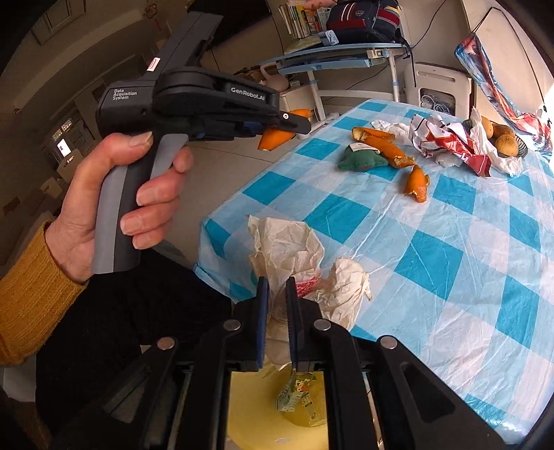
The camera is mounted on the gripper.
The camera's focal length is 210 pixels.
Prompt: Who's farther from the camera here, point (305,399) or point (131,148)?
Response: point (305,399)

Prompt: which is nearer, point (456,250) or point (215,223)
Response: point (456,250)

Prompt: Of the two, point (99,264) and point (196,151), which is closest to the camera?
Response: point (99,264)

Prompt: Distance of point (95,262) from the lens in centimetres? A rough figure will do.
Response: 11

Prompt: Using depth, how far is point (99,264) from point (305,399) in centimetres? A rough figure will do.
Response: 47

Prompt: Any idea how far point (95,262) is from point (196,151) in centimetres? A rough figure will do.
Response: 211

